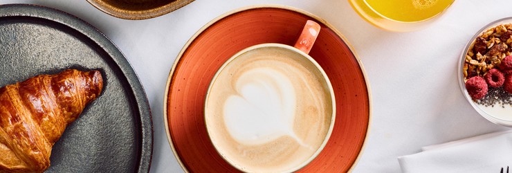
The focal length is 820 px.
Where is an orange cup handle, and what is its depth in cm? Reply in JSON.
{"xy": [308, 37], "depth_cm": 60.1}
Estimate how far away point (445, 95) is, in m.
0.68
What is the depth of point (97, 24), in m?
0.67
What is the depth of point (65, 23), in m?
0.64
